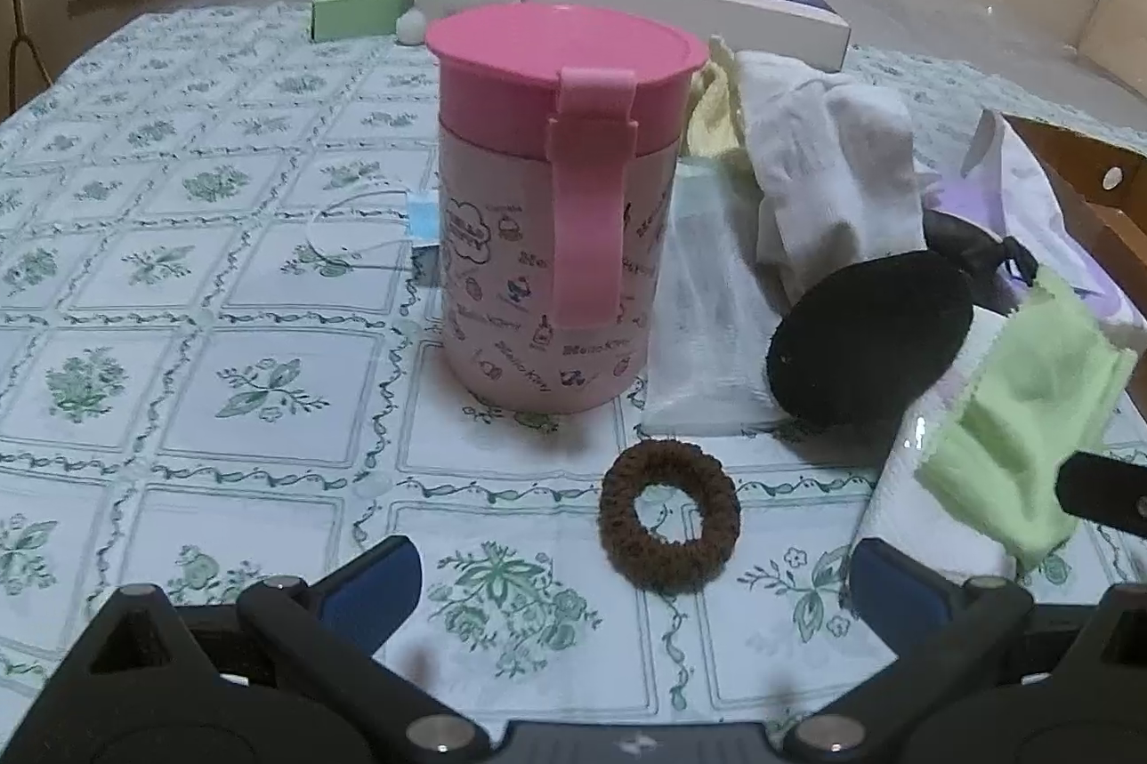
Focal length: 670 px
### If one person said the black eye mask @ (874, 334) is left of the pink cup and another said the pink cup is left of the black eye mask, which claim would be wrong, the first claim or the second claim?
the first claim

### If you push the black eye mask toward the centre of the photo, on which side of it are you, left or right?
right

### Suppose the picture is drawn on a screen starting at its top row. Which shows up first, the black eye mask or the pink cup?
the pink cup

